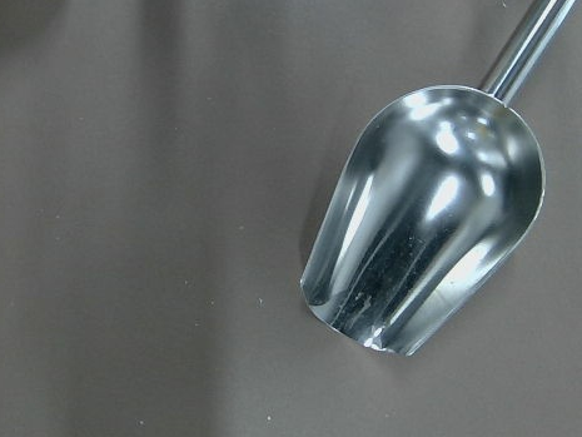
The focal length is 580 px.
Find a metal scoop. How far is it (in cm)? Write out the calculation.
Location: (438, 193)
Opposite edges: (417, 92), (541, 203)
Size in the image = sqrt((541 - 417)^2 + (203 - 92)^2) = 166 px
True size ≈ 8.2 cm
Distance = focal length * true size / size in the image = 580 * 8.2 / 166 = 28.7 cm
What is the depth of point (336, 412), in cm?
31.9
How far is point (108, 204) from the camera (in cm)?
33.2
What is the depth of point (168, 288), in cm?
32.7
